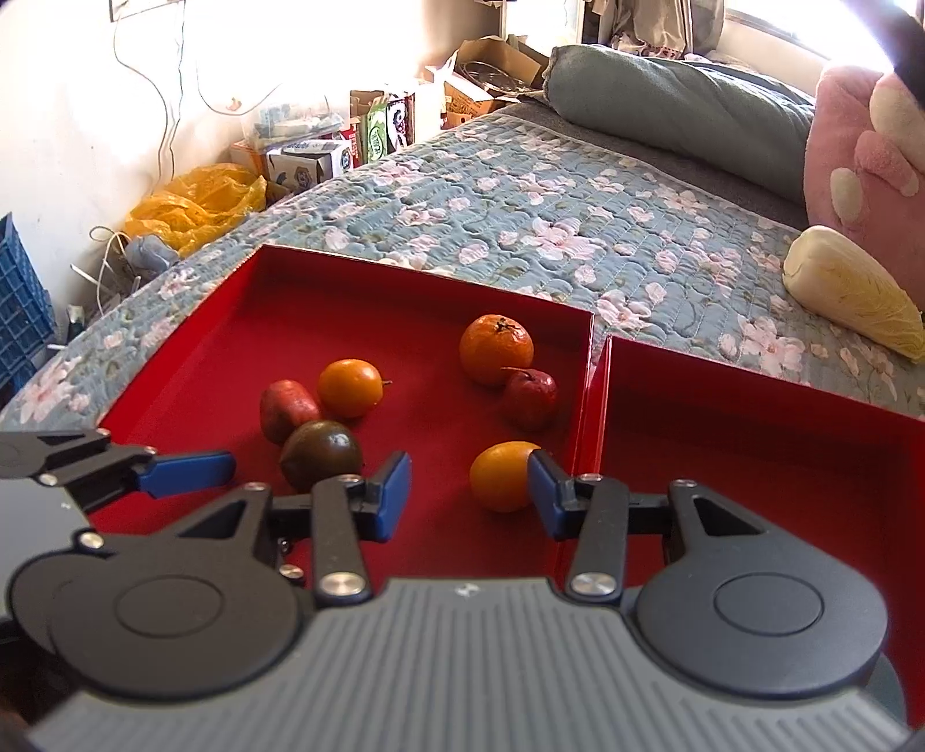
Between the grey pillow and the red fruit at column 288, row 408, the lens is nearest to the red fruit.
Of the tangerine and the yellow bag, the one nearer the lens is the tangerine.
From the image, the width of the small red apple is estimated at 3cm.
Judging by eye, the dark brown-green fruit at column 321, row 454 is 17cm from the camera.
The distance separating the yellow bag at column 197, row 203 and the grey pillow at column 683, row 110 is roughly 112cm.
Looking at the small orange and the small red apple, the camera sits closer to the small orange.
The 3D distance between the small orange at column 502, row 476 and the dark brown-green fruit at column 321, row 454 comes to 8cm.
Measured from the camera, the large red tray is 24cm away.
